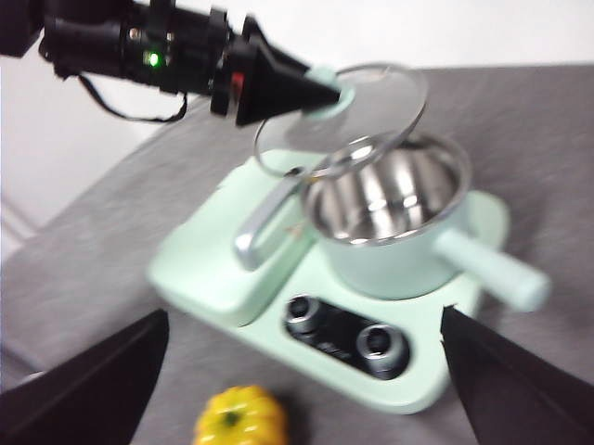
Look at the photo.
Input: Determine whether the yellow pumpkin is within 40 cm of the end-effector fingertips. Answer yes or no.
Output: Yes
